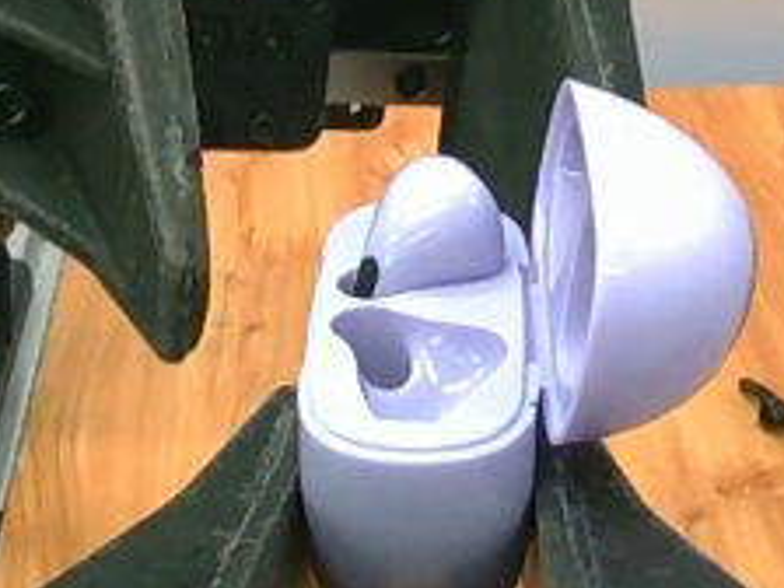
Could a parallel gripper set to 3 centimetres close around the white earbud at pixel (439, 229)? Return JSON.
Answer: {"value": true}
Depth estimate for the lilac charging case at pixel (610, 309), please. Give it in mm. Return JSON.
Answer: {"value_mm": 108}
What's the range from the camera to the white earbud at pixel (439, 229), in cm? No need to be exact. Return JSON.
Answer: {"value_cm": 13}
